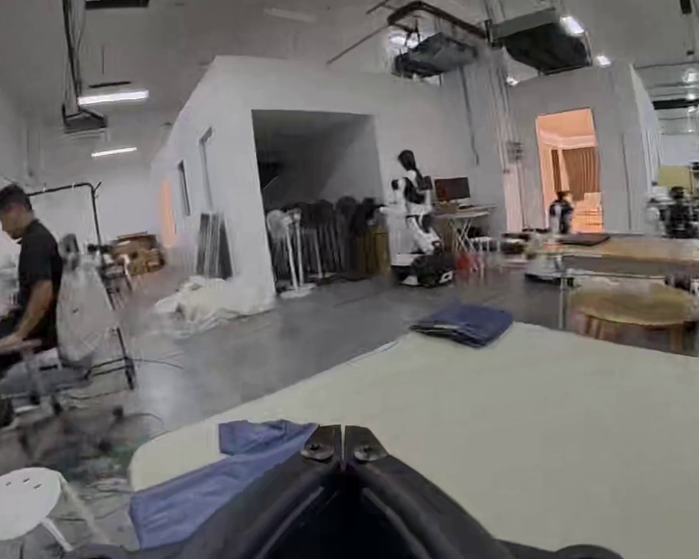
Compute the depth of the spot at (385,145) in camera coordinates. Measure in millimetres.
5161 millimetres.
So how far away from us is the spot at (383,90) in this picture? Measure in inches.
200.3 inches.
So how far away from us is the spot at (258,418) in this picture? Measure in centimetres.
73.5 centimetres.
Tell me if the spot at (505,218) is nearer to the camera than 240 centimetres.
Nope.
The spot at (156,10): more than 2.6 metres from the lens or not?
Yep.
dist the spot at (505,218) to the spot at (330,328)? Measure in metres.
4.242 metres.
